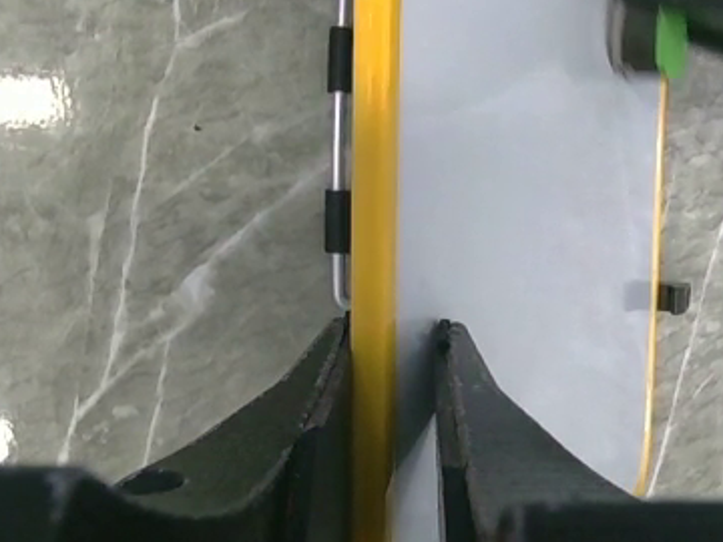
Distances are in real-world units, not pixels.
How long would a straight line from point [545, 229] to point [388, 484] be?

about 10.6cm

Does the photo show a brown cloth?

no

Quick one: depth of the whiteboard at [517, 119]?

about 18.5cm

